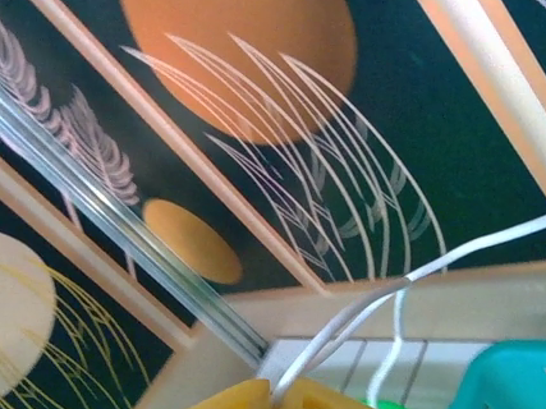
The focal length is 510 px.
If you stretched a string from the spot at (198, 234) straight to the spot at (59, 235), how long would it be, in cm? Around 21.4 centimeters, point to point.
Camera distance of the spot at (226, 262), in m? Approximately 0.739 meters.
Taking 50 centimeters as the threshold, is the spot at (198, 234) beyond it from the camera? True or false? True.
